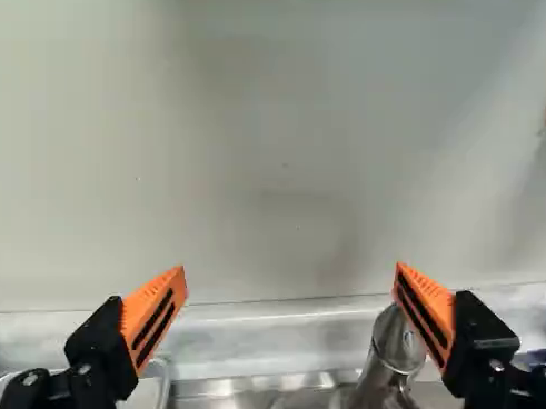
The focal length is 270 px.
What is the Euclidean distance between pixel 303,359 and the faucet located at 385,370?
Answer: ~17.6 centimetres.
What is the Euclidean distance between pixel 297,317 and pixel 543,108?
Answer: ~34.5 centimetres.
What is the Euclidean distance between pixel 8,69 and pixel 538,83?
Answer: ~41.8 centimetres.
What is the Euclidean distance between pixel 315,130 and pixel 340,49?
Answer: ~6.3 centimetres.
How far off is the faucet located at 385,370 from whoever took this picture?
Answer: ~23.7 centimetres.
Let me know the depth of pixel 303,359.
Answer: ~38.5 centimetres.
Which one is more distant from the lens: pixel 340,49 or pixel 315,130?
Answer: Pixel 315,130.
